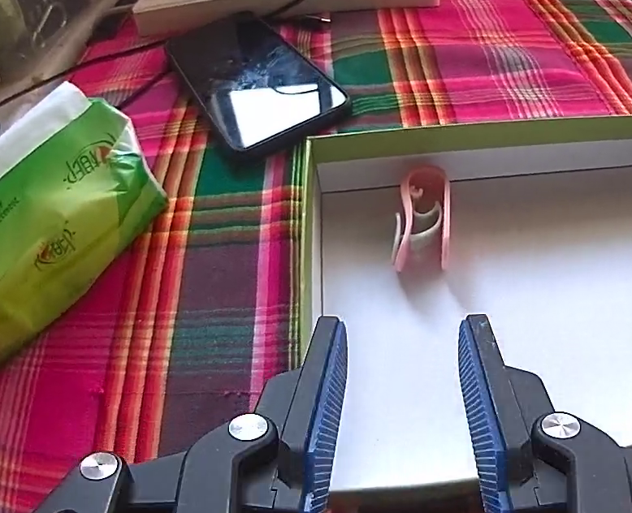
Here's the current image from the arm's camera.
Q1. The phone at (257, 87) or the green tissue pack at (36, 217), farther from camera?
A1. The phone, it's more distant.

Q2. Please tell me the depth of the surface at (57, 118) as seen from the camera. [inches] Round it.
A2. The depth is 8 in.

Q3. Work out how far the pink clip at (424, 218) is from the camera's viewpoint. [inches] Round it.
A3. The camera is 8 in from the pink clip at (424, 218).

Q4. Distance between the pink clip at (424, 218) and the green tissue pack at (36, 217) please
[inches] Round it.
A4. I'd say 7 in.

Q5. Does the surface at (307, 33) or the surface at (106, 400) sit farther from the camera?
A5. It's the surface at (307, 33).

